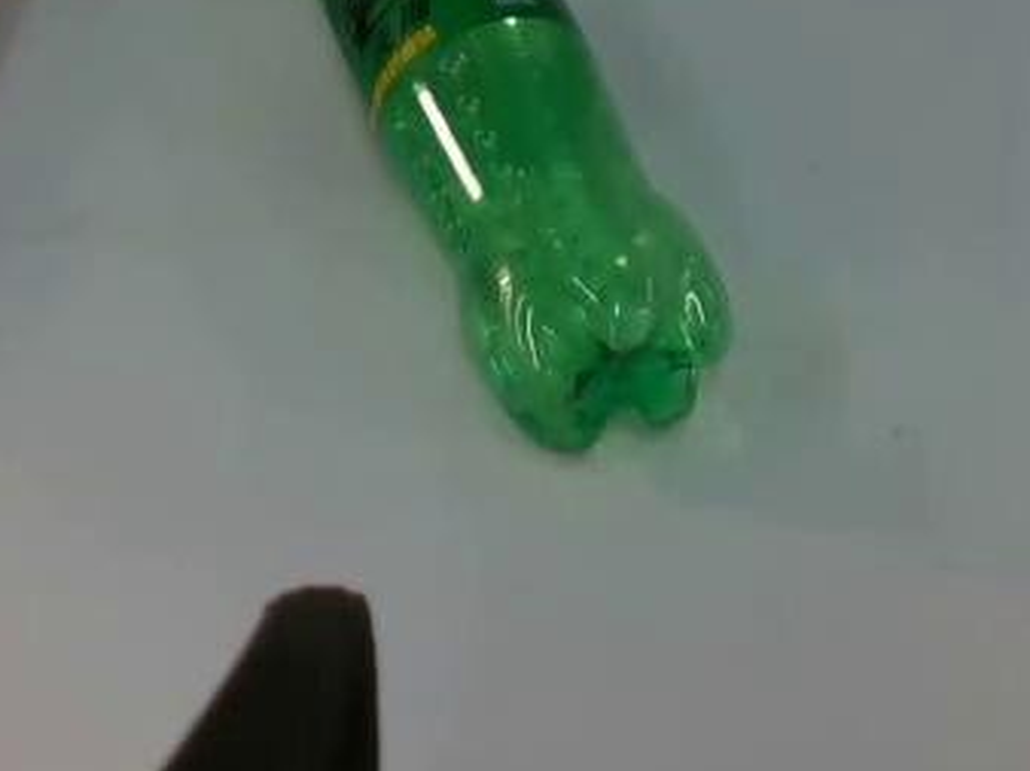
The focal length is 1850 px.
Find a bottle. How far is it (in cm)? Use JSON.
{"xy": [592, 294], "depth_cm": 43.7}
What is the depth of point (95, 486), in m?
0.45
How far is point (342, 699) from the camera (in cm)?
9.8
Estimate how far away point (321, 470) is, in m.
0.45
